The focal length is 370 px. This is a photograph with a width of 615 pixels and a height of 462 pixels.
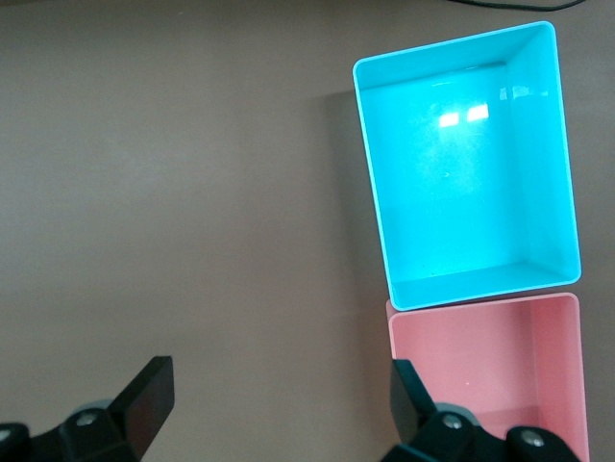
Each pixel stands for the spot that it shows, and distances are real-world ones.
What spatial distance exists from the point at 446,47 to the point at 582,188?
30.2cm

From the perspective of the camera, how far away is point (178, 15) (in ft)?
1.840

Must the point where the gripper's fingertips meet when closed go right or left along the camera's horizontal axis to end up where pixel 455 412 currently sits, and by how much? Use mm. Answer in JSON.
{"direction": "right", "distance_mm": 53}

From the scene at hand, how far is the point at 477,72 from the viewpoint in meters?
0.543

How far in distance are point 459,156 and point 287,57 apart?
11.75 inches

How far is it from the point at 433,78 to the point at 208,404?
2.074 feet

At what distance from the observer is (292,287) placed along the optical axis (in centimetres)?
59.3

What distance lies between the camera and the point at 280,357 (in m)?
0.606

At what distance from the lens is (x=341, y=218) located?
0.577 meters

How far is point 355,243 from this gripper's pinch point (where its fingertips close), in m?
0.426

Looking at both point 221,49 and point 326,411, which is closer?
point 221,49

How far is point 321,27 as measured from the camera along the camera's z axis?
55.0cm

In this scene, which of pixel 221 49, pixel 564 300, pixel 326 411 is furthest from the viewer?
pixel 326 411

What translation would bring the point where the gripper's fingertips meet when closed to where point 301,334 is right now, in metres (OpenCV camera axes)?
(-0.003, 0.104, 0.436)

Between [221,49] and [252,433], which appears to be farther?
[252,433]

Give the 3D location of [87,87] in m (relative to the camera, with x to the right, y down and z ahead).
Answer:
(-0.350, -0.229, 0.581)

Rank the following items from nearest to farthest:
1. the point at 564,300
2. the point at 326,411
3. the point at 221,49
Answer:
the point at 564,300, the point at 221,49, the point at 326,411

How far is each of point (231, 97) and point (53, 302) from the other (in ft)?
1.489

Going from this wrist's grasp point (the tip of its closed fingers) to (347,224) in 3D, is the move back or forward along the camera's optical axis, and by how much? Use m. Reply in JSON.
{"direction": "forward", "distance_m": 0.414}

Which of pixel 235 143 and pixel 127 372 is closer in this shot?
pixel 235 143

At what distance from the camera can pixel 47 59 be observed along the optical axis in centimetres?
58.1

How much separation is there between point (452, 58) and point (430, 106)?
75 mm

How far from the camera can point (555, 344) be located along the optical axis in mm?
525

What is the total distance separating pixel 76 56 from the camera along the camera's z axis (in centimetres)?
57.7

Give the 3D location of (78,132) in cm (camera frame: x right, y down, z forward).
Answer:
(-37.1, -16.0, 59.0)

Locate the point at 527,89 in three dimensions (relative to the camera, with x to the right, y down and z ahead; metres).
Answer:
(0.295, -0.195, 0.501)

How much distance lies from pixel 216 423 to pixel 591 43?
0.821 metres
